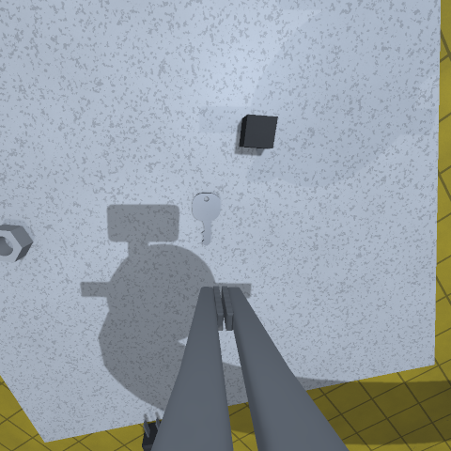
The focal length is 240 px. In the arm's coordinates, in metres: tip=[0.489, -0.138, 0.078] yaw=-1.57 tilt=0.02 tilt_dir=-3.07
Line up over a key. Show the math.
Key: at (206, 212)
Where the gripper would land: (208, 224)
Gap right in the image ≈ -0.002 m
Gap up in the image ≈ 0.010 m
Image right, in the arm's axes = (cos(yaw), sin(yaw)) = (cos(-1.57), sin(-1.57)) = (0.001, -1.000)
Image up, in the arm's axes = (-sin(yaw), cos(yaw)) = (1.000, 0.001)
Move = gap right × image right + gap up × image up = -0.002 × (0.001, -1.000) + 0.010 × (1.000, 0.001) = (0.010, 0.002) m
New position = tip + move = (0.489, -0.138) + (0.010, 0.002) = (0.499, -0.136) m
Length of the move = √(0.010² + 0.002²) = 0.010 m
Already lined up (within 0.02 m)? 0.010 < 0.02, so yes
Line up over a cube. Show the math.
Cube: at (257, 132)
Where the gripper would land: (208, 224)
Gap right in the image ≈ 0.029 m
Gap up in the image ≈ 0.067 m
Image right, in the arm's axes = (cos(yaw), sin(yaw)) = (cos(-1.57), sin(-1.57)) = (0.001, -1.000)
Image up, in the arm's axes = (-sin(yaw), cos(yaw)) = (1.000, 0.001)
Move = gap right × image right + gap up × image up = 0.029 × (0.001, -1.000) + 0.067 × (1.000, 0.001) = (0.067, -0.029) m
New position = tip + move = (0.489, -0.138) + (0.067, -0.029) = (0.556, -0.167) m
Length of the move = √(0.067² + (-0.029)²) = 0.073 m
Already lined up (within 0.02 m)? 0.073 ≥ 0.02, so no
